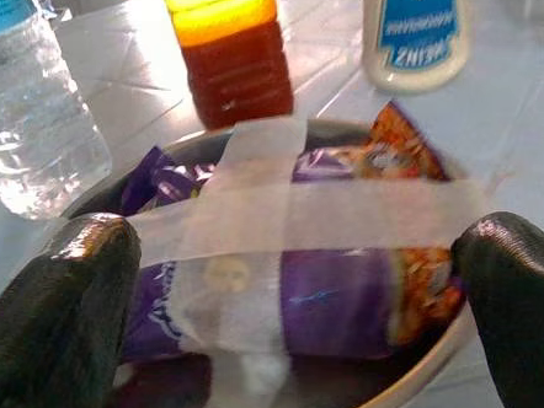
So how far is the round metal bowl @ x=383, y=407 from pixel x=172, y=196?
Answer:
~10.5 cm
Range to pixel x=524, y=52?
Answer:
~27.8 cm
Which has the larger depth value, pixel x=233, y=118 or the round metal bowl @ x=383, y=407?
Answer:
pixel x=233, y=118
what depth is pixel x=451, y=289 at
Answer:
~12.3 cm
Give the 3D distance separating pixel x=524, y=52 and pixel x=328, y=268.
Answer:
~21.8 cm
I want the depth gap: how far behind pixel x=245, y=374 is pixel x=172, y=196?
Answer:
~4.0 cm
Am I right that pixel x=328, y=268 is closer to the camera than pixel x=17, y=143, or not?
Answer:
yes
